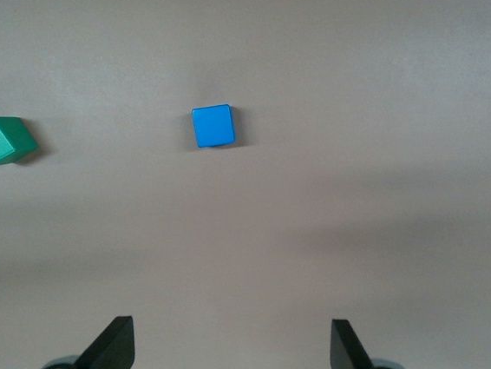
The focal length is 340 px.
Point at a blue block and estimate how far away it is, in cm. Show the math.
Position in the image: (214, 128)
Opposite edges: (210, 107), (216, 145)
Size in pixels = √((216 − 210)² + (145 − 107)²) = 38 px
Physical size ≈ 4.8 cm
Distance from the camera = focal length × physical size ÷ size in pixels = 340 × 4.8 ÷ 38 = 42.9 cm
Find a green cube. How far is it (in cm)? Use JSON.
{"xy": [6, 141], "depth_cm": 42.5}
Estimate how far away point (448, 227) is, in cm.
51.8
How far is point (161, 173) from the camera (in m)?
0.491
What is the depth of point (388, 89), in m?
0.469
